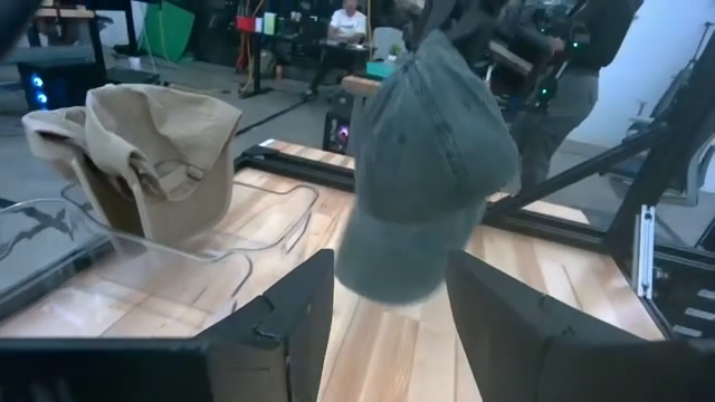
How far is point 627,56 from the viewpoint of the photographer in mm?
3519

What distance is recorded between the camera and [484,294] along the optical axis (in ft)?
0.263

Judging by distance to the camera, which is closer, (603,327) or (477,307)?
(603,327)

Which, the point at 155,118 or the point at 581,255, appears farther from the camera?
the point at 581,255

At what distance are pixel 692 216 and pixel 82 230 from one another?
331.8 centimetres

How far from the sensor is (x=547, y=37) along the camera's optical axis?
335 millimetres

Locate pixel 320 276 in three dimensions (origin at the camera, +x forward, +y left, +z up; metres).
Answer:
(0.084, 0.009, -0.017)

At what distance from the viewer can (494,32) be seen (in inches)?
13.59

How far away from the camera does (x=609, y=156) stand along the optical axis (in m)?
0.578

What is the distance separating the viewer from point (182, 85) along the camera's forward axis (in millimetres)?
4154

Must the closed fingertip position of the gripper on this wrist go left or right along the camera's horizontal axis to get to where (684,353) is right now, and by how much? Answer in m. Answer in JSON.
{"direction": "right", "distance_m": 0.023}

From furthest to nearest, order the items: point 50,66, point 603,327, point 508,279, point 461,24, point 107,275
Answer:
point 50,66
point 107,275
point 461,24
point 508,279
point 603,327

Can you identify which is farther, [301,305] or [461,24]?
[461,24]

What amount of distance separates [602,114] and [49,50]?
5.114 meters

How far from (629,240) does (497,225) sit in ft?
0.712

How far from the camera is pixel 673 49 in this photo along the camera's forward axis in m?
3.376

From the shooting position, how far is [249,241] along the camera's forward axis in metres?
0.532

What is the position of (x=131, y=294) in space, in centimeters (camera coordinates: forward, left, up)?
(40.9, 26.0, -10.2)

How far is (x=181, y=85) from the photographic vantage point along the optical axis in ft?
13.600

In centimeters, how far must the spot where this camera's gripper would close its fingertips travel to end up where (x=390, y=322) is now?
34.4

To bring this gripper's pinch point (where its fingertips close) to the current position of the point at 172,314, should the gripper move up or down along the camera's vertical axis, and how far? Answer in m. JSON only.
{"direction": "down", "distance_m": 0.101}

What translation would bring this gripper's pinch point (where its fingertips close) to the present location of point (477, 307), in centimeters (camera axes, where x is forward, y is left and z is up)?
(-2.5, -1.7, -0.5)

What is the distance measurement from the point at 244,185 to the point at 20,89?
3.274m

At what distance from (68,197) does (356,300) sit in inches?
13.38

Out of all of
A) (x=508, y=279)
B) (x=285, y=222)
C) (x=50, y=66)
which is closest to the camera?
(x=508, y=279)

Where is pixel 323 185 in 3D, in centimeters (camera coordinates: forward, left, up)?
(73.3, 7.4, 3.7)

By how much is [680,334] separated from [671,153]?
0.306m
